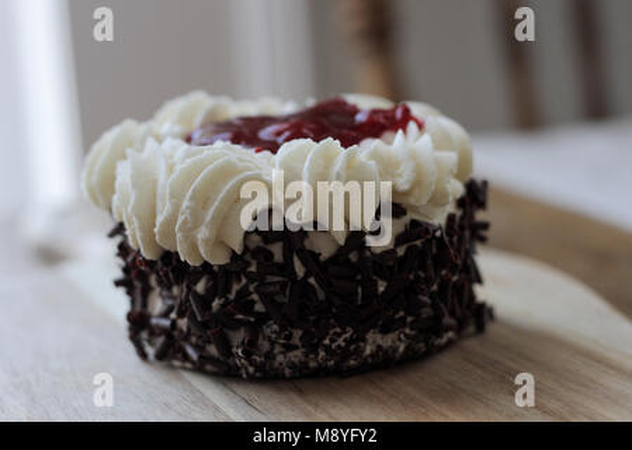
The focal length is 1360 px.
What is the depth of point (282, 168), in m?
0.343
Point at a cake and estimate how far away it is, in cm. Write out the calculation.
Pixel: (292, 266)
Edge pixels: (90, 201), (475, 249)
Size in pixels = √((475 - 90)² + (249 - 201)²) = 388 px
Actual size ≈ 10.2 cm
Depth = focal length · actual size / size in pixels = 1360 · 10.2 / 388 = 35.8 cm
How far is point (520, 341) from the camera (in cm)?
39.3
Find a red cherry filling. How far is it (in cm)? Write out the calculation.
Pixel: (308, 127)
Edge pixels: (187, 138), (417, 118)
Size in pixels = √((417 - 187)² + (138 - 118)²) = 231 px
Actual size ≈ 6.5 cm
Depth = focal length · actual size / size in pixels = 1360 · 6.5 / 231 = 38.3 cm
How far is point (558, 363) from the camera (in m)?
0.374
